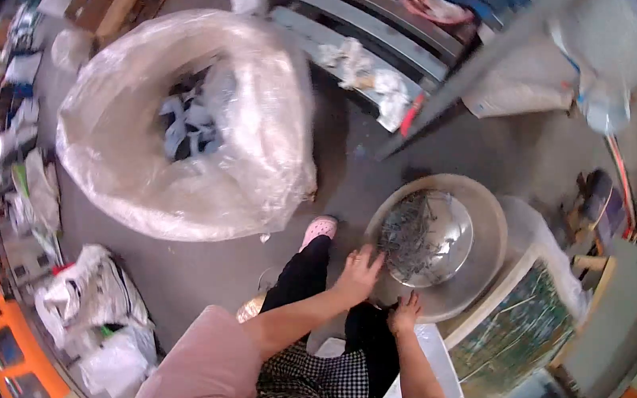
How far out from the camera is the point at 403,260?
89.7cm

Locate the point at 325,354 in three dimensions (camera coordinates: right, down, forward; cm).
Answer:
(2.9, 68.6, 92.9)

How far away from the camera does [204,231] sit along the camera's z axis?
1.822 feet

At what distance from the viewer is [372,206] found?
91.0cm

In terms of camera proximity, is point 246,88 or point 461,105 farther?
point 461,105

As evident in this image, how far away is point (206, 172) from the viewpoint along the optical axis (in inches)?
24.56

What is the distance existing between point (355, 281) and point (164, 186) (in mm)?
548

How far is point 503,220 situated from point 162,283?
166.9 cm

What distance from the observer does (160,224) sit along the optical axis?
511mm

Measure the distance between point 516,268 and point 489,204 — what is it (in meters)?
0.258

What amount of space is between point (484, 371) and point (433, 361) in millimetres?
459

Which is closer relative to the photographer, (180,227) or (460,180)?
(180,227)

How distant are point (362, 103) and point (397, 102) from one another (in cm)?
34.4

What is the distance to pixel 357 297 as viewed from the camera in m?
0.462

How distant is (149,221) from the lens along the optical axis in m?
0.498

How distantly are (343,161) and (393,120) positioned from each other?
0.380 m

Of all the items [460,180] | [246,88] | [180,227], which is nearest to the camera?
[246,88]

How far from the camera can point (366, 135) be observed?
2.834 feet

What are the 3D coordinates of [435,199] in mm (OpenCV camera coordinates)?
(446, 2, 858)

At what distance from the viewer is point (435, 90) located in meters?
0.524

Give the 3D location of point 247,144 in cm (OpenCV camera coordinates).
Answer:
(-17.0, -13.0, 56.3)

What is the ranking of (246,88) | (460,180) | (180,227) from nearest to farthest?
(246,88)
(180,227)
(460,180)

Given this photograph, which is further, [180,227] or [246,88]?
[180,227]
